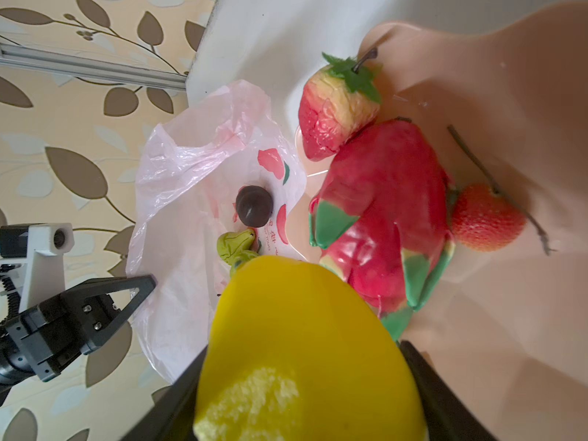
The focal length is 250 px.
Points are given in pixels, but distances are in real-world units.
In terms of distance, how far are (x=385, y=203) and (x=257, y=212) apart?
26.6 centimetres

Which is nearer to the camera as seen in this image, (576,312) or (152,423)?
(152,423)

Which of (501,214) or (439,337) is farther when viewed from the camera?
(439,337)

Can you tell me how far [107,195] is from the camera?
699 millimetres

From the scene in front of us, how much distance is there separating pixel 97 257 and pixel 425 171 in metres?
0.81

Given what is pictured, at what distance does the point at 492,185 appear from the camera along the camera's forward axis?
14.5cm

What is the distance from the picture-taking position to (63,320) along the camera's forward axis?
10.47 inches

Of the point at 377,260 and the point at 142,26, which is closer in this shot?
the point at 377,260

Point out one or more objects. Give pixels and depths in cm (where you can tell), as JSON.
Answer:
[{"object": "smaller strawberry", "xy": [486, 217], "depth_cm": 13.6}, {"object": "dark brown fruit", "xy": [254, 205], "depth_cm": 38.6}, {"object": "green pear", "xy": [236, 244], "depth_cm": 45.3}, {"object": "yellow lemon", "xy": [308, 343]}]

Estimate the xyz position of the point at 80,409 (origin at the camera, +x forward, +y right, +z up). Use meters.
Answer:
(0.651, -0.532, -0.441)

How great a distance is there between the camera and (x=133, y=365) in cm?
72.6

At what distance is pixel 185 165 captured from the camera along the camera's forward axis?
0.894ft

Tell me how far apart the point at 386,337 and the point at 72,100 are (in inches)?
35.53

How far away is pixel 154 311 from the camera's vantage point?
0.32m

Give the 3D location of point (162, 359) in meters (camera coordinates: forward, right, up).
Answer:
(0.323, -0.165, -0.164)

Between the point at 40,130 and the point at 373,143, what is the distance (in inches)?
32.83

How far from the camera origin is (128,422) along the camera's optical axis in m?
0.72

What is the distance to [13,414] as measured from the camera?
584 mm
